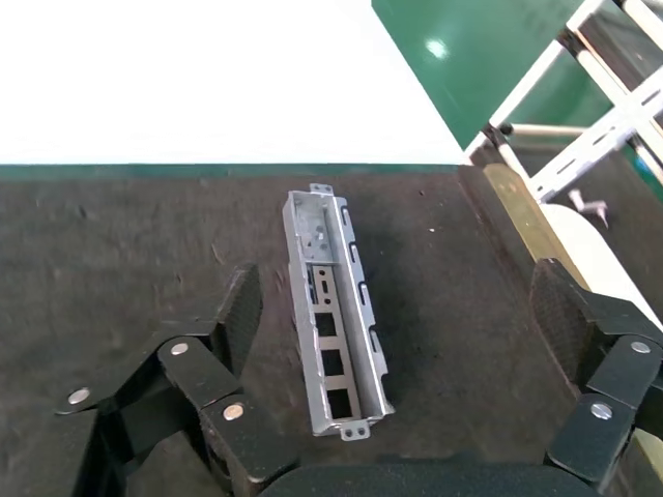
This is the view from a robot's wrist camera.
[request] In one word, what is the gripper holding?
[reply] Nothing
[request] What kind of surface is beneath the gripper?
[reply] It is a dark, worn-looking flat surface.
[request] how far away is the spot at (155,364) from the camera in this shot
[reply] Approximately 11.3 centimeters.
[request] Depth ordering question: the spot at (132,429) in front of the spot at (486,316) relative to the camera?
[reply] Yes.
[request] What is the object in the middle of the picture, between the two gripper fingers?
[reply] A long silver metal bracket
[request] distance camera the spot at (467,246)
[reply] Approximately 30.6 centimeters.
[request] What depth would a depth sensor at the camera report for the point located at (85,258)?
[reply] Approximately 21.3 centimeters.
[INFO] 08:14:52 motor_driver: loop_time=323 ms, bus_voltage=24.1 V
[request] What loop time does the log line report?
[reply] 323 ms
